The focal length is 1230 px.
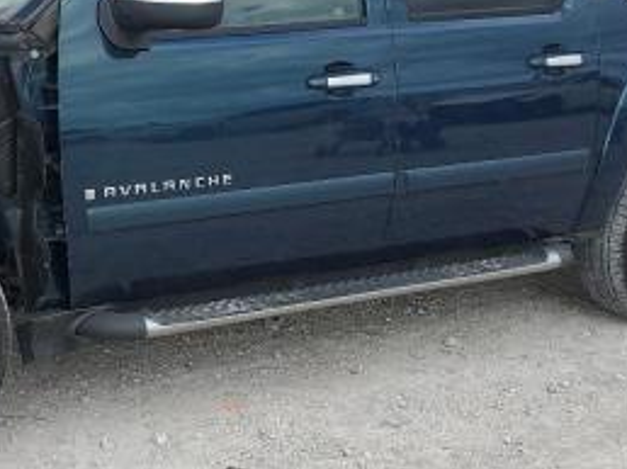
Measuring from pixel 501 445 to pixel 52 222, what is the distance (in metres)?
1.62

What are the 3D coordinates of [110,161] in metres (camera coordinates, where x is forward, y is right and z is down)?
(3.64, -0.61, -0.22)

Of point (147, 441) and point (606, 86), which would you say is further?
point (606, 86)

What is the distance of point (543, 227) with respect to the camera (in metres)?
4.80

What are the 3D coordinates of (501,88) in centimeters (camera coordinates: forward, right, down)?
(443, 66, -52)

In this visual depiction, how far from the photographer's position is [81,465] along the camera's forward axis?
146 inches

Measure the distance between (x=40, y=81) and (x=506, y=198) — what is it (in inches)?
72.9

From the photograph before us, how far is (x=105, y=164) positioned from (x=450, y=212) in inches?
54.5

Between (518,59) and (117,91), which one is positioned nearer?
(117,91)

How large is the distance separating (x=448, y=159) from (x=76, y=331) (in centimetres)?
144

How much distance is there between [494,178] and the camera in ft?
14.8

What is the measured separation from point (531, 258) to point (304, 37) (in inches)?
54.2

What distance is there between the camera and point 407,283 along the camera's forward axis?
4413 mm

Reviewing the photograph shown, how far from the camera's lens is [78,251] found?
12.1 feet

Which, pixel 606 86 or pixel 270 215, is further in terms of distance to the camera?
pixel 606 86

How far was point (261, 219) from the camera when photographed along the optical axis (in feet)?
13.1

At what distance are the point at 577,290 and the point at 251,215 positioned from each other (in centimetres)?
220

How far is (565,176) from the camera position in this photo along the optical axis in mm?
4719

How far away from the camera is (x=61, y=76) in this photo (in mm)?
3536

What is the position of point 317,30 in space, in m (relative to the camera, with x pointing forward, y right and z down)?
(4.00, 0.01, -0.66)

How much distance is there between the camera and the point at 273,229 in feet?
13.2
